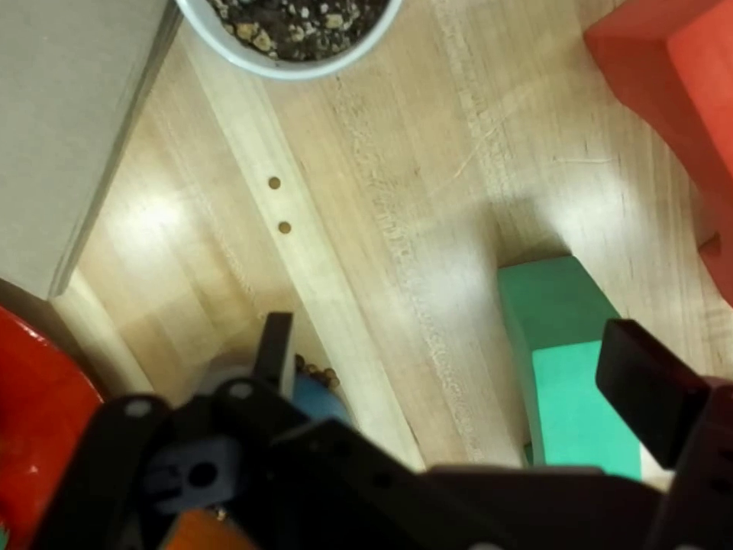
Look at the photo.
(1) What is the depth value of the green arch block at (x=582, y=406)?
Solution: around 216 mm
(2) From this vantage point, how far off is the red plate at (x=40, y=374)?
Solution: around 298 mm
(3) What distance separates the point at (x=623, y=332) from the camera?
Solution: around 151 mm
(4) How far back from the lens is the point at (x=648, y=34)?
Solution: around 173 mm
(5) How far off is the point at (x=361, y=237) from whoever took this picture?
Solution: around 273 mm
